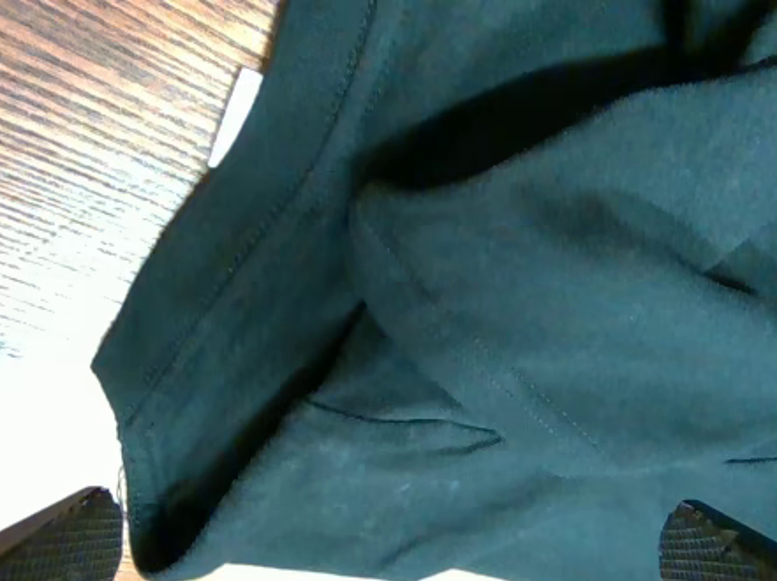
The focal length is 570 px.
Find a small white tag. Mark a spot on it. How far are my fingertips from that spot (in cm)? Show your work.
Where the fingertips would meet: at (390, 521), depth ≈ 9.5 cm
Small white tag: at (245, 88), depth ≈ 13.7 cm
Forward = object depth - fingertip depth = 13.7 - 9.5 = 4.2 cm
Right of the fingertips ≈ -3.5 cm
Down from the fingertips ≈ -8.9 cm
Straight-line distance = √(forward² + right² + down²) = √(4.2² + (-3.5)² + (-8.9)²) = 10.4 cm
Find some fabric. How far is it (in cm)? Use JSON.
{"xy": [543, 291], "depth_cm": 15.0}
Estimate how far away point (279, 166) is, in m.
0.15
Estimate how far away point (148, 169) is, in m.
0.14
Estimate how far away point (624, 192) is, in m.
0.14
